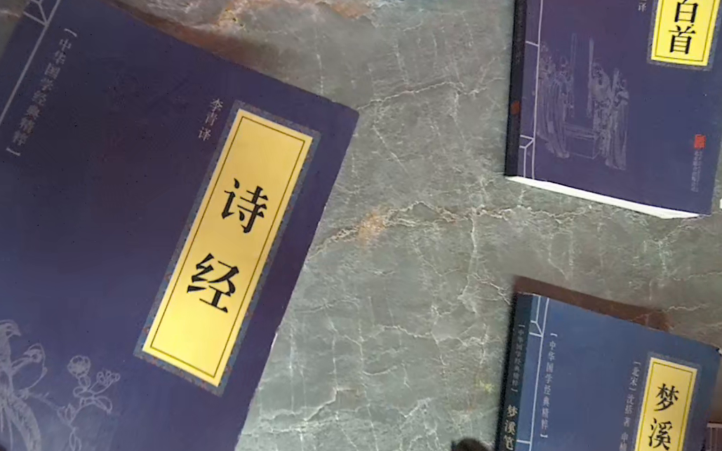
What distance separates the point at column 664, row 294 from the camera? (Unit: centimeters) Somewhere near 35.2 centimeters.
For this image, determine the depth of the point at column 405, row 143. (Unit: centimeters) Looks like 25.0 centimeters.
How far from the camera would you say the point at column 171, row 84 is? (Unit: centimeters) Approximately 16.4 centimeters.
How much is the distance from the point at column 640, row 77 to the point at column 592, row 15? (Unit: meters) My estimate is 0.045 meters.
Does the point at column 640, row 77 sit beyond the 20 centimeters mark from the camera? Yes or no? Yes.
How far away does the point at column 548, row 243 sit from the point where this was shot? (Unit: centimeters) The point at column 548, row 243 sits about 30.1 centimeters away.
